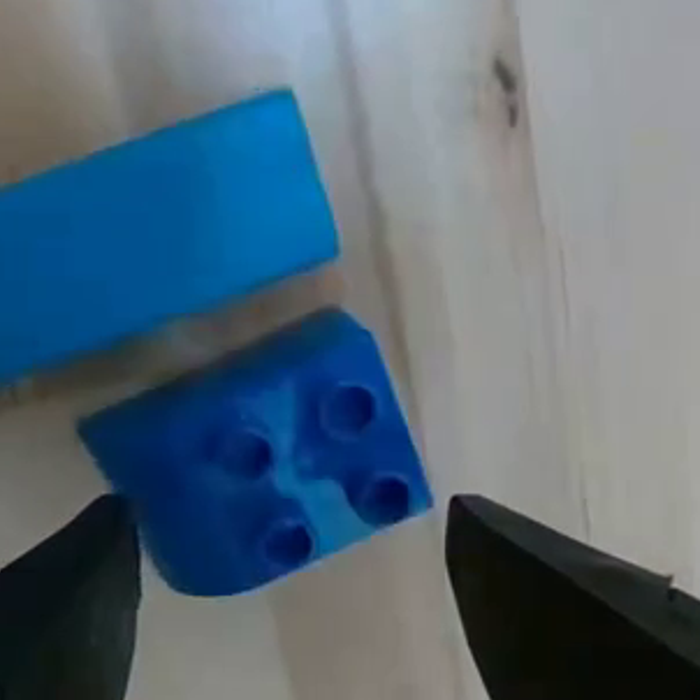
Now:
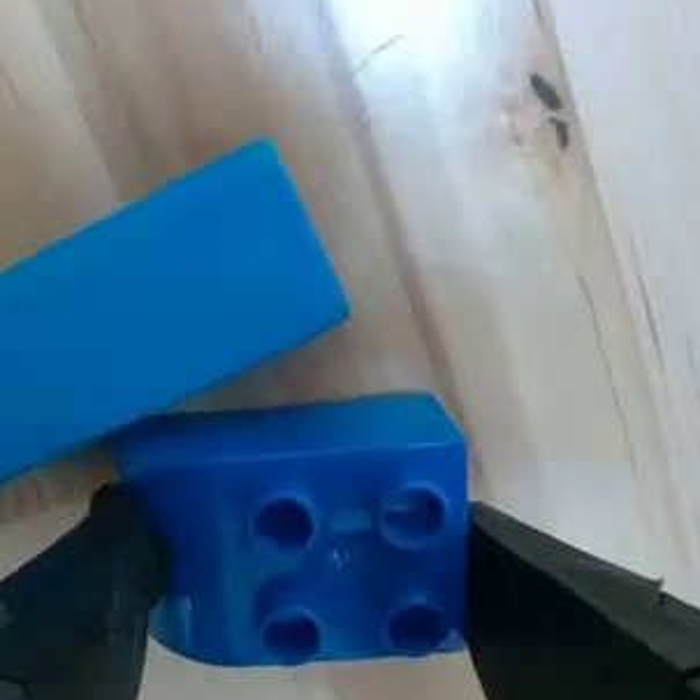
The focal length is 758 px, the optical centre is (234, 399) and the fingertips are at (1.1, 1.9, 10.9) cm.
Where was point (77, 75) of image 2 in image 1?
[110, 18]
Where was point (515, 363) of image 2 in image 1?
[451, 311]
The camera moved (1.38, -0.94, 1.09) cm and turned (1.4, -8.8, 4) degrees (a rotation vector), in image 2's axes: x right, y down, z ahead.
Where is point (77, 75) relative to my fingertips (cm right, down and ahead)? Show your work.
Same point in image 1: (110, 18)
Lens distortion: small
With the camera's turn undone = (110, 18) rotated by (-1.4, 8.8, -4) degrees = (203, 52)
Shift in x = 203 − 77 = 126 px
Pixels from centre = 203 − 234 = -31 px
Depth = (focal length × move right − pixels from centre × move ahead) / shift = (758 × 1.38 − (-31) × 1.09) / 126 = (1046.04 − (-33.79)) / 126 = 1079.83 / 126 = 8.6 cm
Right of the camera = (x − centre x) × depth / focal length = (77 − 234) × 8.6 / 758 = -1.8 cm
Down from the camera = (y − centre y) × depth / focal length = (75 − 399) × 8.6 / 758 = -3.7 cm
From the fingertips = (right, down, depth) − fingertips = (-1.8, -3.7, 8.6) − (1.1, 1.9, 10.9) = (-2.9, -5.6, -2.3) cm
Would closing now pinch that exact spot? no
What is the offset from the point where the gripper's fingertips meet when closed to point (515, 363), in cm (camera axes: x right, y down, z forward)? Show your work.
Same point in image 1: (451, 311)
Lens distortion: small
With the camera's turn undone = (451, 311) rotated by (-1.4, 8.8, -4) degrees = (576, 305)
Shift in x = 576 − 515 = 61 px
Pixels from centre = 576 − 234 = 342 px
Depth = (focal length × move right − pixels from centre × move ahead) / shift = (758 × 1.38 − 342 × 1.09) / 61 = (1046.04 − 372.78) / 61 = 673.26 / 61 = 11.0 cm
Right of the camera = (x − centre x) × depth / focal length = (515 − 234) × 11.0 / 758 = 4.1 cm
Down from the camera = (y − centre y) × depth / focal length = (363 − 399) × 11.0 / 758 = -0.5 cm
From the fingertips = (right, down, depth) − fingertips = (4.1, -0.5, 11.0) − (1.1, 1.9, 10.9) = (3.0, -2.4, 0.1) cm
Would closing now pinch that exact spot? no
